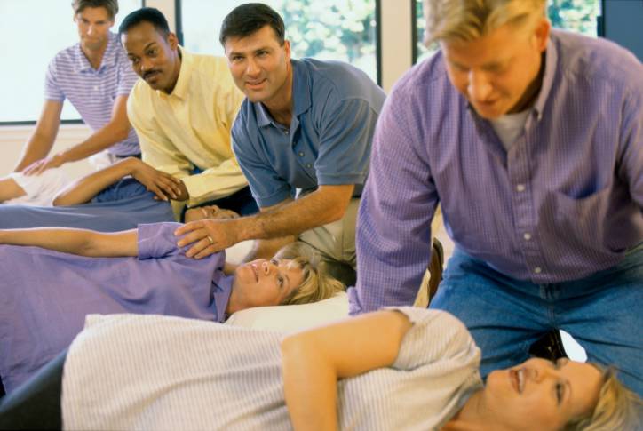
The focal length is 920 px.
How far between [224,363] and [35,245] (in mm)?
995

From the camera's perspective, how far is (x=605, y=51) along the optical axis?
1.61 m

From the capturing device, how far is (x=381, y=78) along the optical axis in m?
6.12

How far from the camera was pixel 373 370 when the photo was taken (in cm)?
165

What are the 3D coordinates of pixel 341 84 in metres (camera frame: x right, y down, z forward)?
(0.06, -0.41, 2.89)

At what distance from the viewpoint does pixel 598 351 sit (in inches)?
74.7

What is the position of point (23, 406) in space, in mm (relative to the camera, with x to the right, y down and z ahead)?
(-507, 325, 1557)

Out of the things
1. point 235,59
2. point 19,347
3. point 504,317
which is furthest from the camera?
point 235,59

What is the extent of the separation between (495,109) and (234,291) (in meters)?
1.30

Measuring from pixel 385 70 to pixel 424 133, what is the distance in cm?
446

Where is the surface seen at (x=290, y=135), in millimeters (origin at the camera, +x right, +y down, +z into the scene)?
(-98, -255, 2916)

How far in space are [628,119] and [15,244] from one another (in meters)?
1.66

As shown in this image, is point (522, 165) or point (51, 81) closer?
point (522, 165)

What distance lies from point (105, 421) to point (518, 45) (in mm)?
972

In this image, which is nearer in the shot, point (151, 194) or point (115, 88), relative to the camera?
point (151, 194)

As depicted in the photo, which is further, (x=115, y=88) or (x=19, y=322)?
(x=115, y=88)

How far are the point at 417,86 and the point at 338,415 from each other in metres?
0.63

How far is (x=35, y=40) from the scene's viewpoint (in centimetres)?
629

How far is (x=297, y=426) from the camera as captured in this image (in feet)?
5.08

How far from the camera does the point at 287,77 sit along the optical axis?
9.46 feet

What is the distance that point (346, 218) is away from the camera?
3168 millimetres

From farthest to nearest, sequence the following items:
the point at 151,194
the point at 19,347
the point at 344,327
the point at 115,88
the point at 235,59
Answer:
the point at 115,88, the point at 151,194, the point at 235,59, the point at 19,347, the point at 344,327

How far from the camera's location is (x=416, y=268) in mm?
1865
